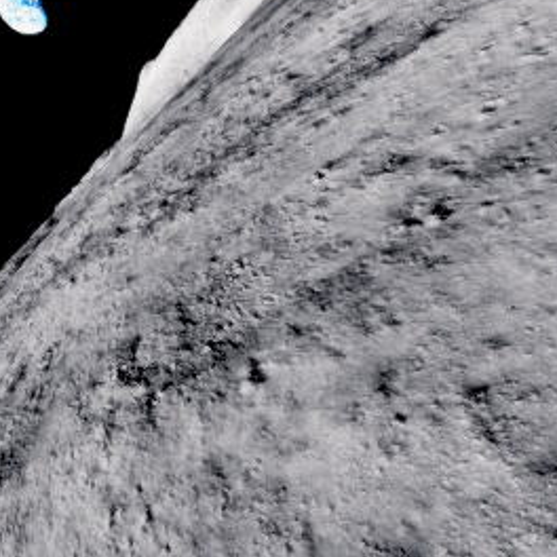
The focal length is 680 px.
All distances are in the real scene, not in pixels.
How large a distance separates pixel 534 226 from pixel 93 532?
40.0 feet

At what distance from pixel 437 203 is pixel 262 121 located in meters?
19.9

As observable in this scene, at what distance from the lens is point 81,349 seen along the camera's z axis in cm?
2898

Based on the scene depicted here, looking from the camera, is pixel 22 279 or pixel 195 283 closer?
pixel 195 283

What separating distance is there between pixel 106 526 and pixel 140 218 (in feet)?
89.7

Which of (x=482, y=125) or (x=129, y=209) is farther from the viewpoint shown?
(x=129, y=209)

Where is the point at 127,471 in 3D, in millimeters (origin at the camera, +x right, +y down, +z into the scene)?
(-4040, 5172, 17169)

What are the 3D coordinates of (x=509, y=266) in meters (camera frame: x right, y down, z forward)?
(4.27, -0.11, 13.04)

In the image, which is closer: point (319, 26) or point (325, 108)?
point (325, 108)

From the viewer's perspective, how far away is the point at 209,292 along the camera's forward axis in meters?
22.7

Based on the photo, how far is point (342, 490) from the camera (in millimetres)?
11416

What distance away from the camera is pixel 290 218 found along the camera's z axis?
22.4 meters

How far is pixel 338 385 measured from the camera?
13820 mm

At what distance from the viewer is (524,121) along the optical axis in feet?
54.4

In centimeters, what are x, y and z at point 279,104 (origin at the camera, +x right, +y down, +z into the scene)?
(-8, -814, 3487)

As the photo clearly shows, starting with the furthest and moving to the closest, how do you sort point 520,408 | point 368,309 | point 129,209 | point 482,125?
point 129,209 → point 482,125 → point 368,309 → point 520,408

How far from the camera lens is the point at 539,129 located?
52.0 feet

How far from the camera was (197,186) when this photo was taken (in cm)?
3540

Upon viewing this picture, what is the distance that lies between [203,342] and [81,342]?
11.9m

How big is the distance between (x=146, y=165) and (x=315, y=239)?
40.3 metres

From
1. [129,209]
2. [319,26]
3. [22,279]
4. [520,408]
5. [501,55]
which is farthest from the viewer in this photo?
[22,279]

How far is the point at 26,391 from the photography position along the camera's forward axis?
101 feet

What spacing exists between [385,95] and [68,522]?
1706cm
